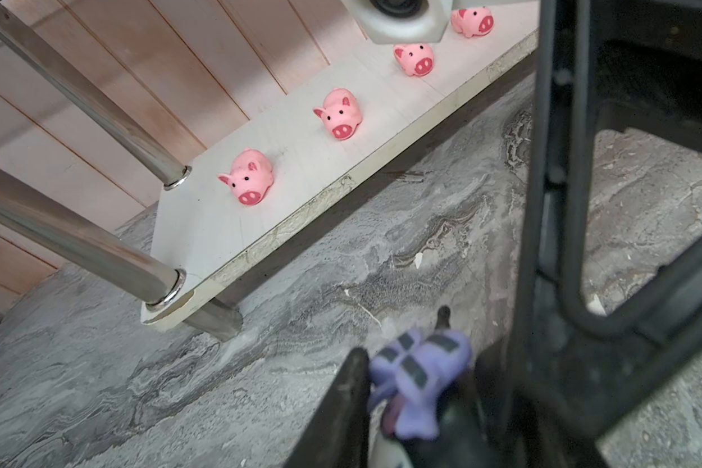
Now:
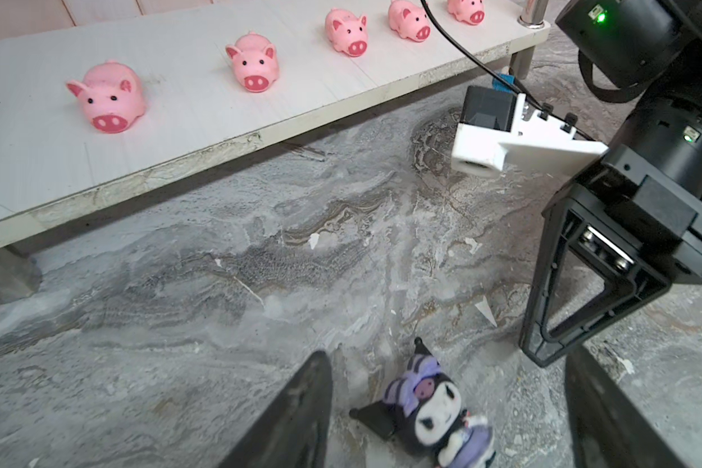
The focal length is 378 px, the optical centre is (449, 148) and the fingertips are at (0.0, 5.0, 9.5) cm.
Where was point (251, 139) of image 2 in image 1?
[344, 181]
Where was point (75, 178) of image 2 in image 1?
[234, 245]
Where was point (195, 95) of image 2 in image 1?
[305, 156]
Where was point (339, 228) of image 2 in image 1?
[439, 244]
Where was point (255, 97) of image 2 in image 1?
[345, 143]
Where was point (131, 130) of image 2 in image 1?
[265, 199]
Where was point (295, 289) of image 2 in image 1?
[405, 309]
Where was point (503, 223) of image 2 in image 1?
[614, 204]
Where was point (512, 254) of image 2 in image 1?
[628, 239]
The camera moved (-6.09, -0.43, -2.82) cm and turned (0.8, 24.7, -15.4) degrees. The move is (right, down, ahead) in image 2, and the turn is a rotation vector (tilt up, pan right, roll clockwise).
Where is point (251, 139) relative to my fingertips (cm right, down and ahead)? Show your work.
Match in image 1: (344, 181)
Lens distortion: small
With the camera's turn undone = (344, 181) rotated by (-0.8, -24.7, 15.4) degrees = (123, 133)
Disparity in x = 123 − 251 = -128 px
Pixels from centre = 123 − 449 = -326 px
Depth = (focal length × move right − pixels from centre × move ahead) / disparity = (378 × (-6.09) − (-326) × (-2.82)) / (-128) = (-2302.02 − 919.32) / (-128) = -3221.34 / (-128) = 25.2 cm
Right of the camera = (x − centre x) × depth / focal length = (251 − 449) × 25.2 / 378 = -13.2 cm
Down from the camera = (y − centre y) × depth / focal length = (139 − 148) × 25.2 / 378 = -0.6 cm
Offset = (right, down, depth) − fingertips = (-13.2, -0.6, 25.2) − (0.0, 5.0, 9.5) = (-13.2, -5.6, 15.7) cm
If I closed now, would that point be between the fingertips? no
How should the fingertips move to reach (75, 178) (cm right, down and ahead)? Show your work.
Match in image 1: (234, 245)
Lens distortion: small
With the camera's turn undone = (234, 245) rotated by (-0.8, -24.7, 15.4) degrees = (-113, 180)
Disparity in x = -113 − 75 = -188 px
Pixels from centre = -113 − 449 = -562 px
Depth = (focal length × move right − pixels from centre × move ahead) / disparity = (378 × (-6.09) − (-562) × (-2.82)) / (-188) = (-2302.02 − 1584.84) / (-188) = -3886.86 / (-188) = 20.7 cm
Right of the camera = (x − centre x) × depth / focal length = (75 − 449) × 20.7 / 378 = -20.5 cm
Down from the camera = (y − centre y) × depth / focal length = (178 − 148) × 20.7 / 378 = 1.6 cm
Offset = (right, down, depth) − fingertips = (-20.5, 1.6, 20.7) − (0.0, 5.0, 9.5) = (-20.5, -3.4, 11.2) cm
If I closed now, would that point be between the fingertips? no
